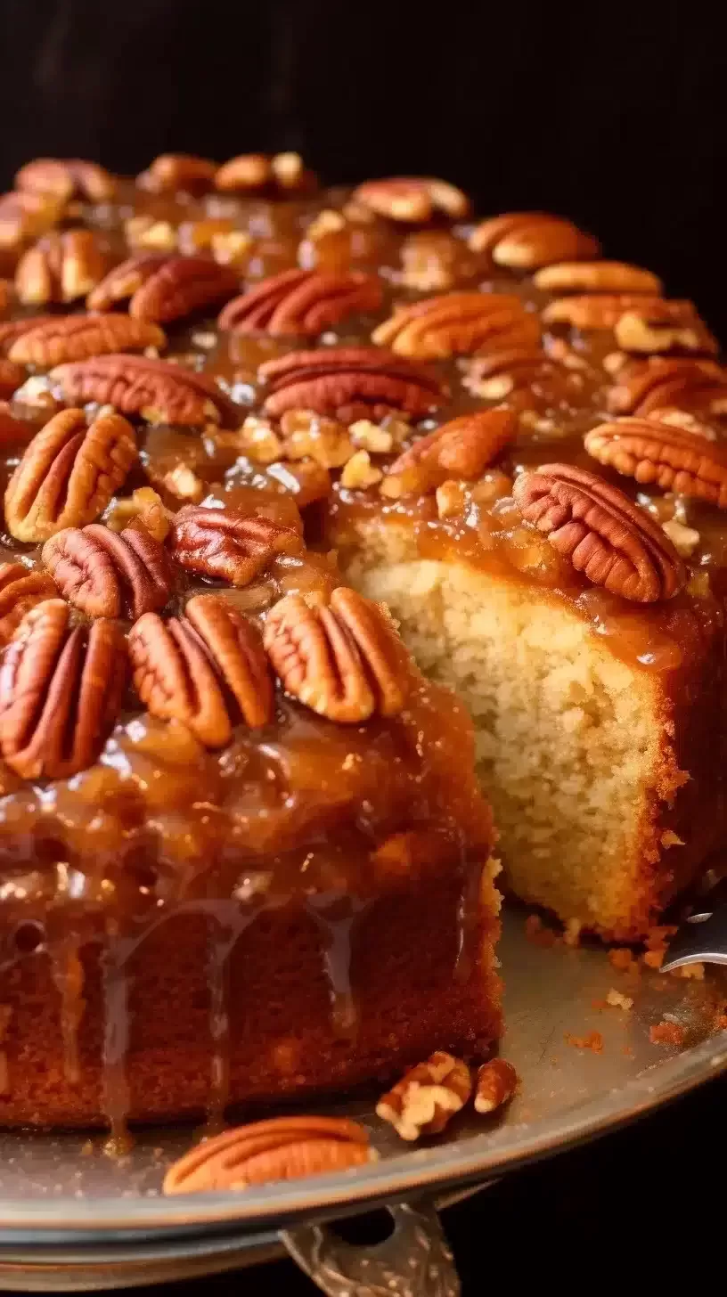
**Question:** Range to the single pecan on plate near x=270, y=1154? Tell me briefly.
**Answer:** Around 33.2 cm.

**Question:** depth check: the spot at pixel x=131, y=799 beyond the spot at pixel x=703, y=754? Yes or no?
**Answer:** no

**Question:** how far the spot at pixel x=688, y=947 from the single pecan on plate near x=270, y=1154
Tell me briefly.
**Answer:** Just about 10.2 cm.

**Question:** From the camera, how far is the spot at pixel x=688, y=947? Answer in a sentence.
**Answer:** The camera is 39.7 cm from the spot at pixel x=688, y=947.

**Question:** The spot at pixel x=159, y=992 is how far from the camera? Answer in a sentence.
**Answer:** It's about 34.9 cm away.

